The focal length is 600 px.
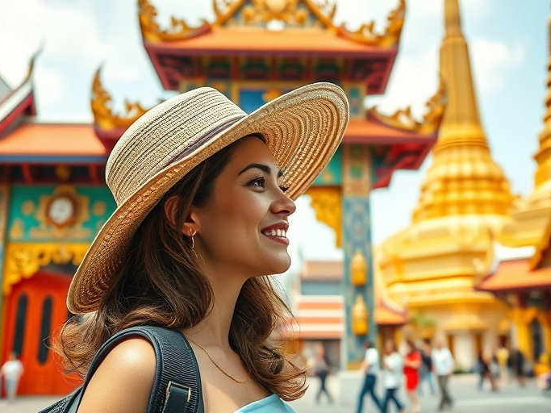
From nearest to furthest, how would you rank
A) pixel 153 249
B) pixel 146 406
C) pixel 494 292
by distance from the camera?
pixel 146 406 → pixel 153 249 → pixel 494 292

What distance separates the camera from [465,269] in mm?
24016

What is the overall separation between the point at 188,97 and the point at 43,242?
10.7m

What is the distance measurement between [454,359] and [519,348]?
6206mm

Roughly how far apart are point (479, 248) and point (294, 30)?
15446mm

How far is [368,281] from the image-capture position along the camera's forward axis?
10.3m

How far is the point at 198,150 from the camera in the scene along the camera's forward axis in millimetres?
1298

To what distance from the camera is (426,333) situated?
77.8 ft

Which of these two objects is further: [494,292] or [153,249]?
[494,292]

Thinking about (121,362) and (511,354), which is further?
(511,354)

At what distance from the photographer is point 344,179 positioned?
419 inches

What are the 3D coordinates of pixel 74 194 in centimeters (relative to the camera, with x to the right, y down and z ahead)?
(-376, -22, 1146)

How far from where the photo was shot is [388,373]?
336 inches

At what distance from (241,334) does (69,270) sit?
13.0 m

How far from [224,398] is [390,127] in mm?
9955

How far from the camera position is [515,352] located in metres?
18.3

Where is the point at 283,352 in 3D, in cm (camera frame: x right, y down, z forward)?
(2, 43, 177)

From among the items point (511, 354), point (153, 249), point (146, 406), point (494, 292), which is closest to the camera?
point (146, 406)

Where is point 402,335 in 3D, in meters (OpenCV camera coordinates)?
(5.47, 5.56, 25.51)

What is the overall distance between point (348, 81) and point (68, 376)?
34.3 ft

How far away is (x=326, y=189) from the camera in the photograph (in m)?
10.7

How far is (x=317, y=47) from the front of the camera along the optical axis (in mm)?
10967

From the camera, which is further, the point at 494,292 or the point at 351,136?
the point at 494,292
